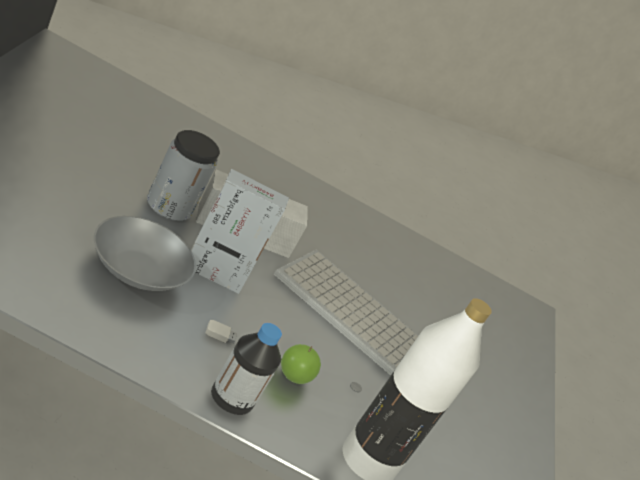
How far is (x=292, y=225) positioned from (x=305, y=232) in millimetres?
133

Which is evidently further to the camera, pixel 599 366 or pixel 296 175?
pixel 599 366

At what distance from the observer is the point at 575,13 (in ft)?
13.387

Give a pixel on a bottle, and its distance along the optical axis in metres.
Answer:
(417,394), 1.299 metres

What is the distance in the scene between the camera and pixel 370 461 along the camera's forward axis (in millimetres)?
1369

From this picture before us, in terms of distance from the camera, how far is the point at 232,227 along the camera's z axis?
1.523m

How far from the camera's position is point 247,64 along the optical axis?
3.798m

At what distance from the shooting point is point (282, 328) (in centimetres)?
156.7

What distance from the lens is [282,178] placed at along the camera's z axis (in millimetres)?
1937

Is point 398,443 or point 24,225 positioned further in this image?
point 24,225

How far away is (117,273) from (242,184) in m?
0.230

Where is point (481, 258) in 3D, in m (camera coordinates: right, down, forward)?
(0.563, 0.065, 3.437)

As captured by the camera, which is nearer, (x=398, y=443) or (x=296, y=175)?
(x=398, y=443)

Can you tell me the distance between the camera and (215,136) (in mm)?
1946

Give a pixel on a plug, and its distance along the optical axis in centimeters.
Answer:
[220,332], 147.2 centimeters

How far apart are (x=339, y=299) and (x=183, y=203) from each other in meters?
0.308

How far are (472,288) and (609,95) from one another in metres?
2.746

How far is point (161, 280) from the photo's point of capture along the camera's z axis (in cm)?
151.6

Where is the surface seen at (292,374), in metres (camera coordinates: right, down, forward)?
(-0.040, 0.198, 1.450)
